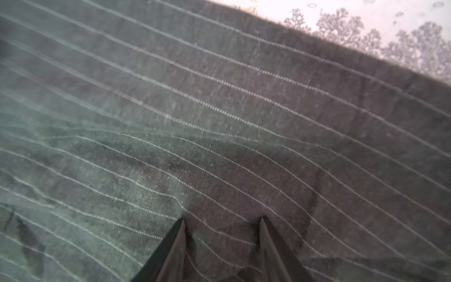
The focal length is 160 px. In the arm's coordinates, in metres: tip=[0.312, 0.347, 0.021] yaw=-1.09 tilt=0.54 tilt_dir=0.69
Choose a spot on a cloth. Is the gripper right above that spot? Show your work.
Cloth: pixel (176, 109)
Where the gripper would land: (221, 227)
Offset right in the image ≈ -0.029 m
Offset up in the image ≈ 0.068 m
Image right, in the arm's axes = (cos(yaw), sin(yaw)) = (cos(-1.09), sin(-1.09)) = (0.462, -0.887)
Image up, in the arm's axes = (-sin(yaw), cos(yaw)) = (0.887, 0.462)
Move = offset right × image right + offset up × image up = -0.029 × (0.462, -0.887) + 0.068 × (0.887, 0.462) = (0.047, 0.057) m
Goal = tip + move = (0.312, 0.347) + (0.047, 0.057) = (0.359, 0.404) m
Length of the move = √(0.047² + 0.057²) = 0.074 m
Lined up (within 0.02 m)? 0.074 ≥ 0.02, so no
